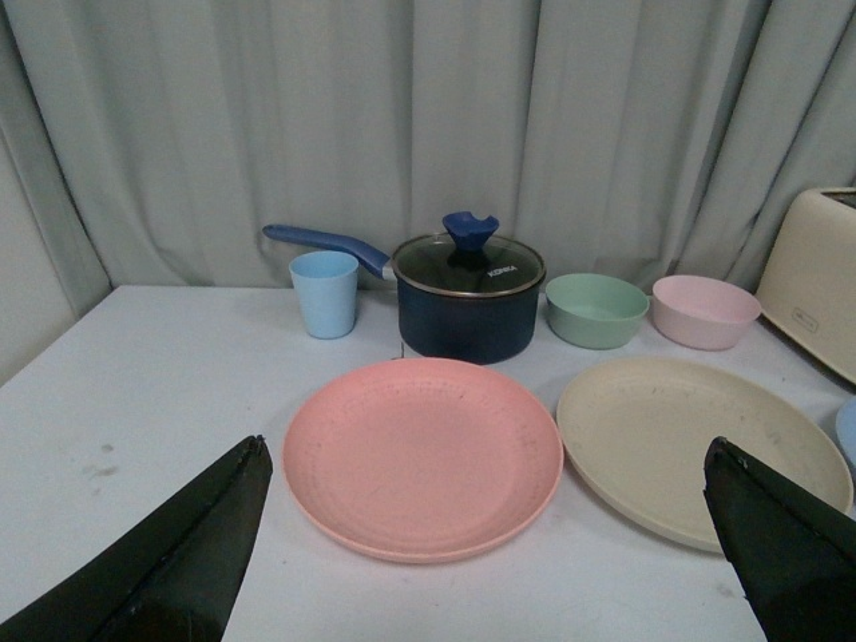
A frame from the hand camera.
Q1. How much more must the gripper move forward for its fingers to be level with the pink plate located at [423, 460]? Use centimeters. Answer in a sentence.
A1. Projected onto the approach axis, the distance from the fingertips to the pink plate located at [423, 460] comes to 25.9 cm.

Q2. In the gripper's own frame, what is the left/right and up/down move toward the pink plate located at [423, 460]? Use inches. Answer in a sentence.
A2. To center the pink plate located at [423, 460] on the tool axis, the gripper moves 0.5 in left and 10.0 in down.

